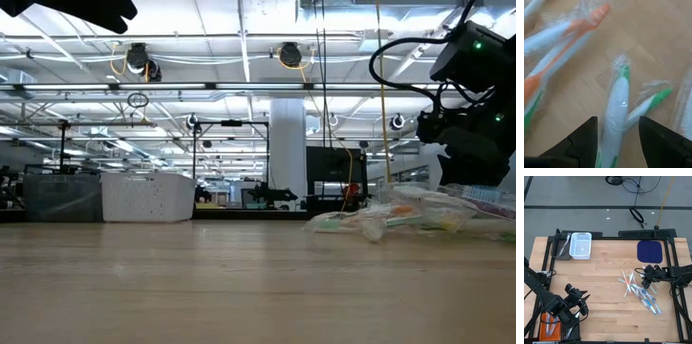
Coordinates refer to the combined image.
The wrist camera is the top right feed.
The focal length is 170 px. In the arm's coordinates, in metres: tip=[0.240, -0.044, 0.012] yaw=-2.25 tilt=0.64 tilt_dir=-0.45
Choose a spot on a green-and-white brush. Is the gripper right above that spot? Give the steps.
Green-and-white brush: at (613, 117)
Where the gripper would land: (617, 122)
Gap right in the picture ≈ -0.003 m
Gap up in the picture ≈ 0.004 m
Picture right, in the arm's axes = (cos(yaw), sin(yaw)) = (cos(-2.25), sin(-2.25)) = (-0.628, -0.778)
Picture up, in the arm's axes = (-sin(yaw), cos(yaw)) = (0.778, -0.628)
Move = gap right * picture right + gap up * picture up = -0.003 * (-0.628, -0.778) + 0.004 * (0.778, -0.628) = (0.005, 0.000) m
New position = tip + move = (0.240, -0.044) + (0.005, 0.000) = (0.245, -0.044) m
Distance to move = sqrt(0.005^2 + 0.000^2) = 0.005 m
Lined up (within 0.02 m)? 0.005 < 0.02, so yes
